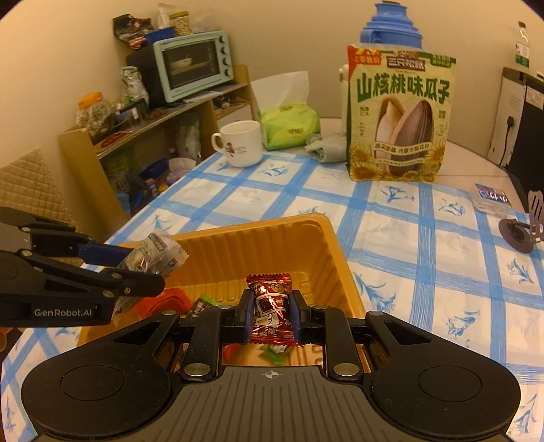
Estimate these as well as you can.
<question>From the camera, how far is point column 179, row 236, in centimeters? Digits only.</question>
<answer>28.4</answer>
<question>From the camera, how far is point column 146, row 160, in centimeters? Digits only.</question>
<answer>118.9</answer>
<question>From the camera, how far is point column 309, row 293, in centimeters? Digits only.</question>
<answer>28.2</answer>
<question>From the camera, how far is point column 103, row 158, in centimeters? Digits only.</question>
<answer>94.7</answer>
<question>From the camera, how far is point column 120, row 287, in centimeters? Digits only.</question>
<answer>13.3</answer>
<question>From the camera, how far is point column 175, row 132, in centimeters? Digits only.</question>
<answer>120.1</answer>
